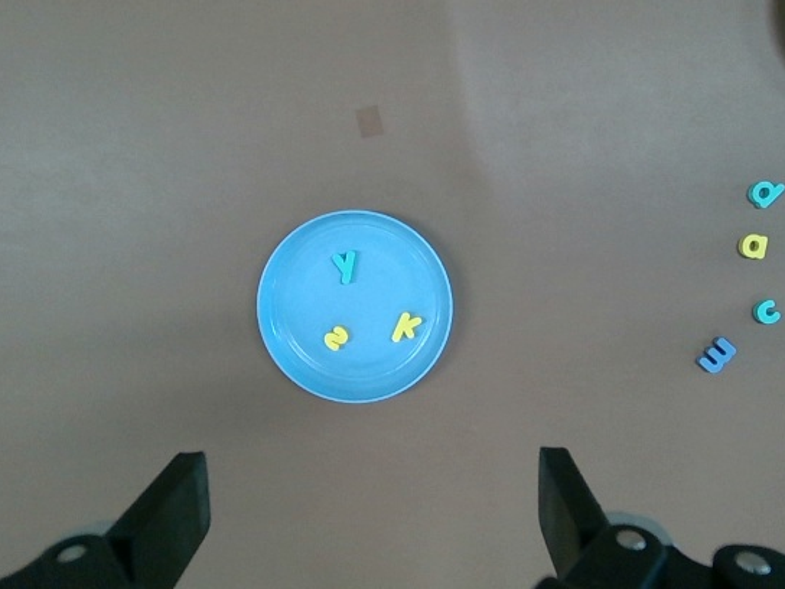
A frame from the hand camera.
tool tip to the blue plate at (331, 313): 43 cm
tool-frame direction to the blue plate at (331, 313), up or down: down
